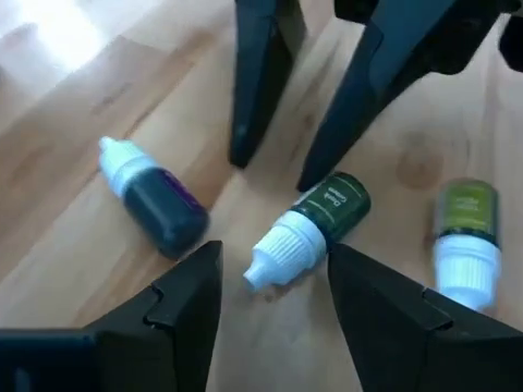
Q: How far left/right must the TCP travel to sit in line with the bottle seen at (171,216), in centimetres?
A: Estimate: 3.4 cm left.
